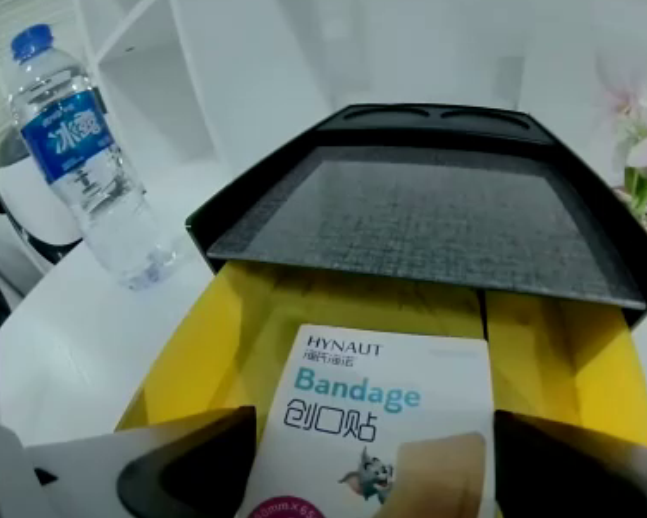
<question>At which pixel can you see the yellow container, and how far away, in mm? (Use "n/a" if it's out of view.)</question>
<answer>[191, 351], 112 mm</answer>
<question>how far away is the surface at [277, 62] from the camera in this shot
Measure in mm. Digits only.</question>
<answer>279</answer>
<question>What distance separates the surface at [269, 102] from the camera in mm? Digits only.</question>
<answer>291</answer>
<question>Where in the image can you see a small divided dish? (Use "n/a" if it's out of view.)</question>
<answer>n/a</answer>
